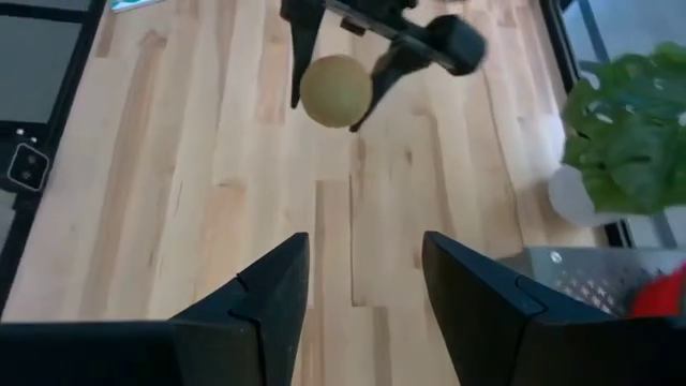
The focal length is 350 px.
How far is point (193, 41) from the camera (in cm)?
50.7
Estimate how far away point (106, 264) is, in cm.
38.4
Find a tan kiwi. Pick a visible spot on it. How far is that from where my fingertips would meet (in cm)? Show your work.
Where the fingertips would meet: at (375, 251), depth ≈ 10.9 cm
Tan kiwi: at (337, 80), depth ≈ 23.2 cm
Forward = object depth - fingertip depth = 23.2 - 10.9 = 12.3 cm
Right of the fingertips ≈ -1.3 cm
Down from the fingertips ≈ -9.2 cm
Straight-line distance = sqrt(forward^2 + right^2 + down^2) = sqrt(12.3^2 + (-1.3)^2 + (-9.2)^2) = 15.4 cm
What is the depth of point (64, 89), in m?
0.453
